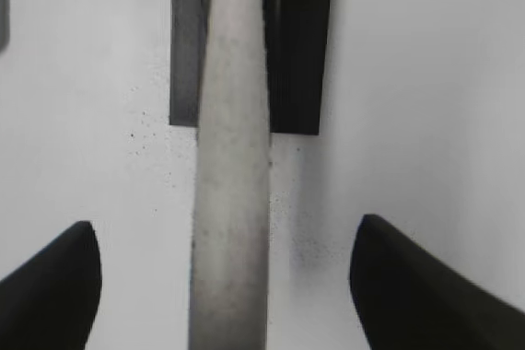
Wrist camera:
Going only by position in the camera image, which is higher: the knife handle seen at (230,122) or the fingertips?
The knife handle seen at (230,122)

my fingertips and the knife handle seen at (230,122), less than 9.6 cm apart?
Yes

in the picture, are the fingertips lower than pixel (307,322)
No

